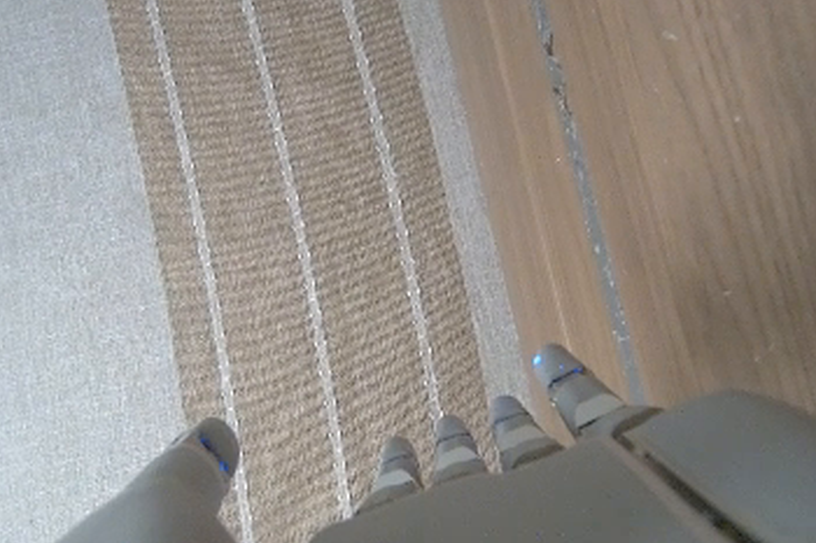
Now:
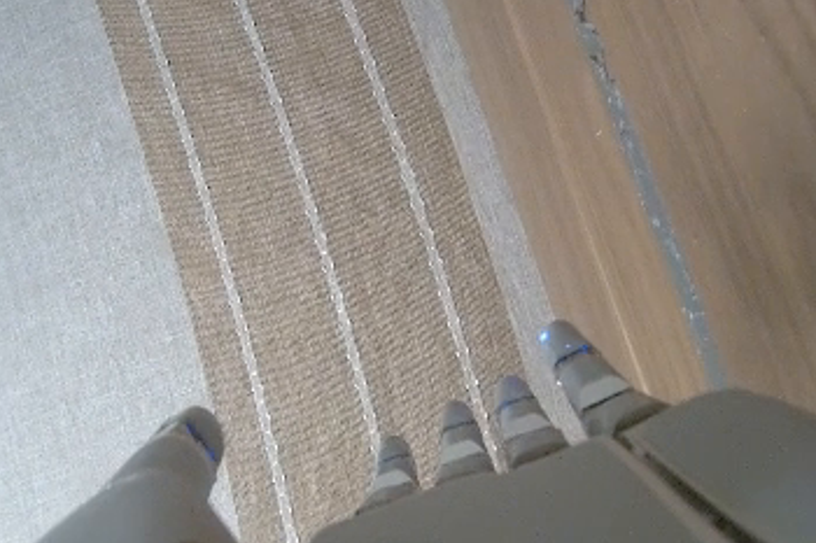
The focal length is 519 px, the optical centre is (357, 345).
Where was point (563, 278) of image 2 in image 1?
[523, 291]
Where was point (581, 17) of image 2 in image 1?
[549, 50]
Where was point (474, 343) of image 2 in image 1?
[436, 343]
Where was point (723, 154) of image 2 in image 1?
[649, 196]
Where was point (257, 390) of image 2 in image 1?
[224, 367]
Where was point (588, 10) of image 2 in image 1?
[554, 45]
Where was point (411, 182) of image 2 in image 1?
[391, 182]
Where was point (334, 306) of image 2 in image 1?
[306, 294]
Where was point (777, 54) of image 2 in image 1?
[690, 115]
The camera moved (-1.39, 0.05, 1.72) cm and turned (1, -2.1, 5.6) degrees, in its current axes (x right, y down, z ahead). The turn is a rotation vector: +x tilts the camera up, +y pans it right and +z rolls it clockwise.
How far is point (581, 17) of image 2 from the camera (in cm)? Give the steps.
Match in image 1: (549, 50)
Lens distortion: small, but non-square pixels can throw off triangulation
Estimated depth ≈ 26.7 cm
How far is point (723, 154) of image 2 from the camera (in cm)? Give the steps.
Match in image 1: (649, 196)
Lens distortion: small, but non-square pixels can throw off triangulation
Estimated depth ≈ 19.3 cm
